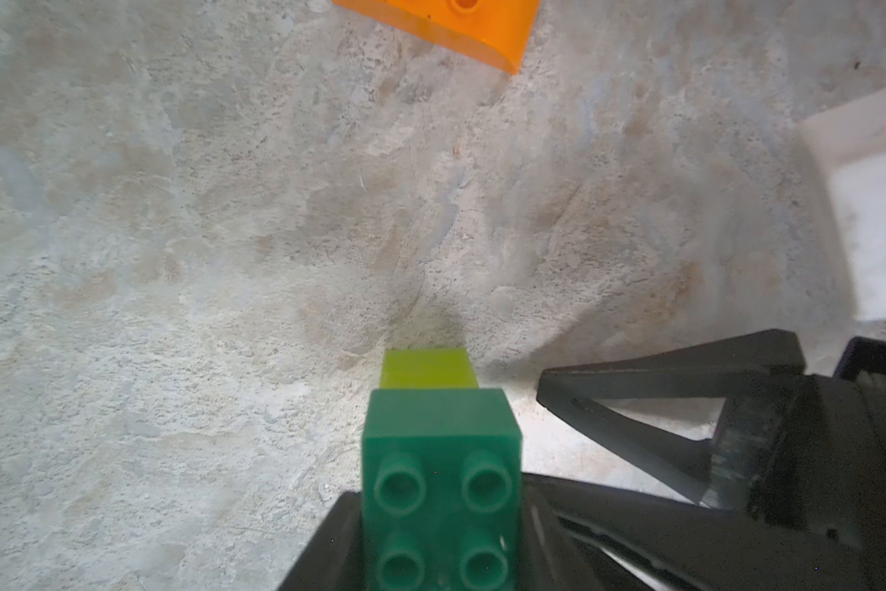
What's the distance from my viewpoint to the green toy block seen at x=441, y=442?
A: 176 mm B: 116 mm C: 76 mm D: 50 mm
C

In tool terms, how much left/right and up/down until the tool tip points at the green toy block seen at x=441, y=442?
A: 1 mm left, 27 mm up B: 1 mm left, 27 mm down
A

